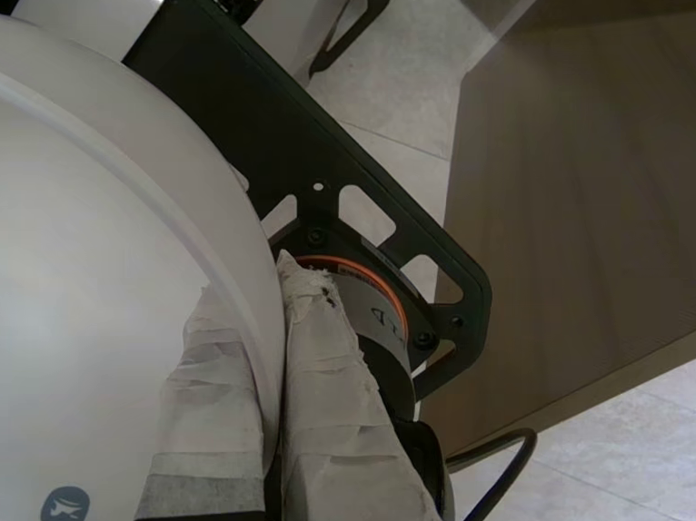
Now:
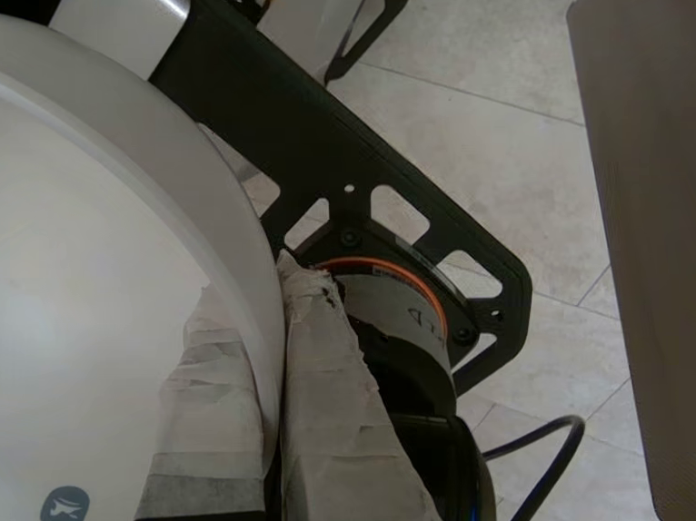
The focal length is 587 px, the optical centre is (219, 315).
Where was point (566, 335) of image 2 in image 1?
hidden
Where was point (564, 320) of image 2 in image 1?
hidden
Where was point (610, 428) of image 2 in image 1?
hidden
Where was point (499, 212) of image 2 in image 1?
hidden
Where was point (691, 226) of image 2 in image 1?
[480, 263]
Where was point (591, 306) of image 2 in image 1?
hidden
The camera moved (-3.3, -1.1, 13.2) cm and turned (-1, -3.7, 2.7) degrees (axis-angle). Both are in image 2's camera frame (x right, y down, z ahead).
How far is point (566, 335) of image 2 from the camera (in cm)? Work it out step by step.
In image 1: hidden, so can't triangulate
Depth by eye ~ 116.3 cm
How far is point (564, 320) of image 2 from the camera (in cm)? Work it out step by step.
In image 1: hidden, so can't triangulate
Depth by eye ~ 114.4 cm
